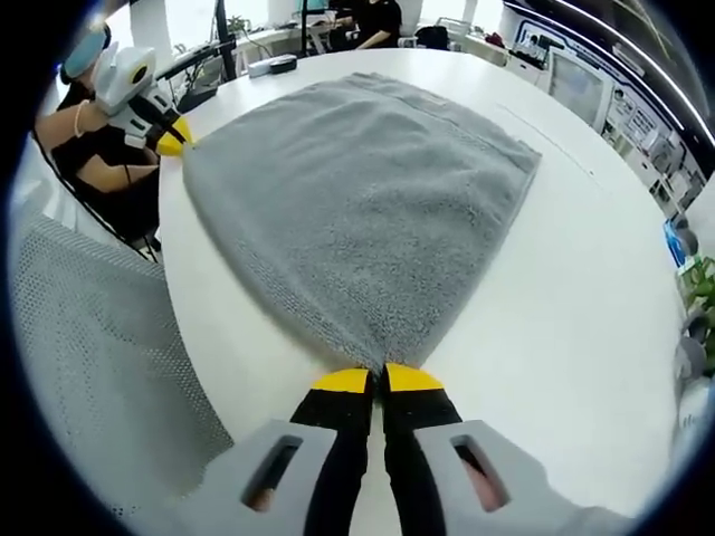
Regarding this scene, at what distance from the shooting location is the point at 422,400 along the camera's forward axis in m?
0.077

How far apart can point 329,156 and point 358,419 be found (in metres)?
0.204

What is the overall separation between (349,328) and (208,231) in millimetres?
143

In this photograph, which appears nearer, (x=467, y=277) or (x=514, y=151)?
(x=467, y=277)

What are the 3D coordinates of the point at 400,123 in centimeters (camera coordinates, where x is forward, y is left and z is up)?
(23.8, -3.5, 15.9)

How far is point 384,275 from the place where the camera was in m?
0.146

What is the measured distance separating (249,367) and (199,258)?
97 mm

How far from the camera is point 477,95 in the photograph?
350 millimetres

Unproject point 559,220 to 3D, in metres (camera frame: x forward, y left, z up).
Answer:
(0.193, -0.205, 0.044)

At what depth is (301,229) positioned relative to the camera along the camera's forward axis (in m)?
0.161

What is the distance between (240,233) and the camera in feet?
0.517

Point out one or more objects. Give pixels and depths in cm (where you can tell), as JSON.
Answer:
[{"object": "towel", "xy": [358, 190], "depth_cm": 18.0}, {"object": "table", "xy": [570, 268], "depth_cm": 16.5}, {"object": "chair", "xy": [89, 345]}]

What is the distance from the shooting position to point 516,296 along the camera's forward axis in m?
0.150

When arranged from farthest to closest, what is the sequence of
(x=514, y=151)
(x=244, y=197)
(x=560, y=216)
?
(x=514, y=151), (x=560, y=216), (x=244, y=197)

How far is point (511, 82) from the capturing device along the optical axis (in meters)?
0.509

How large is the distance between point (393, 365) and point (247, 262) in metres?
0.115

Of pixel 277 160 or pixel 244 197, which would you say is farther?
pixel 277 160

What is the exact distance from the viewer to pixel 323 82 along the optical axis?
12.39 inches
